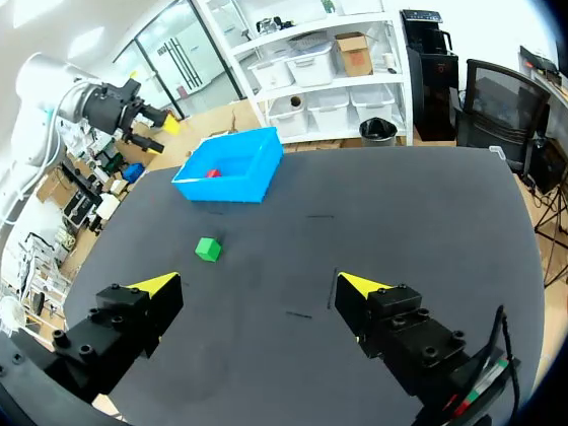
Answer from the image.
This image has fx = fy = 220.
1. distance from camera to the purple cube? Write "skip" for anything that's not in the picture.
skip
2. Give a pixel on the green cube, and its distance along the optical axis in inches. Write "skip" for anything that's not in the picture.
(209, 250), 13.5 in
3. Find the distance between pixel (196, 259) and the camera.
14.7 in.
4. Do you have the blue plastic box in sight?
Yep.
